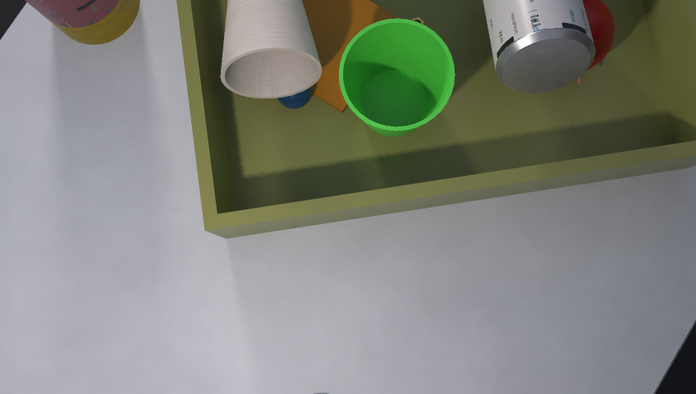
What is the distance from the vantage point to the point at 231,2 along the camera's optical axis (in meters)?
0.533

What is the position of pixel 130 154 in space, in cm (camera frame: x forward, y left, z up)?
(60.5, 18.1, 3.5)

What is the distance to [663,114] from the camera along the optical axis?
0.590m

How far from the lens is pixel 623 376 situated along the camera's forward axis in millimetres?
566

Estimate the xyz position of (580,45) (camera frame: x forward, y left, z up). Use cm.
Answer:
(47.1, -15.1, 9.8)

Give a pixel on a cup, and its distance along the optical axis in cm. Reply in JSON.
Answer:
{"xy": [396, 75], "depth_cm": 59.8}

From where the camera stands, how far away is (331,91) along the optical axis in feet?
1.948

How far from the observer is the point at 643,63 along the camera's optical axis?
0.596m

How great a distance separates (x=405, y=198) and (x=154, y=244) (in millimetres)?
217

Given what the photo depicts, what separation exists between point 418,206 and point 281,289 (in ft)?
0.423

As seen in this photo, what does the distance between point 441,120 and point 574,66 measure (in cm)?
13.3

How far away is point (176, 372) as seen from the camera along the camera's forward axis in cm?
57.9

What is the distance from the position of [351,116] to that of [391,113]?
33 mm

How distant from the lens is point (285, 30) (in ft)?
1.670

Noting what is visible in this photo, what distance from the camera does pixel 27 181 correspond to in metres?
0.605
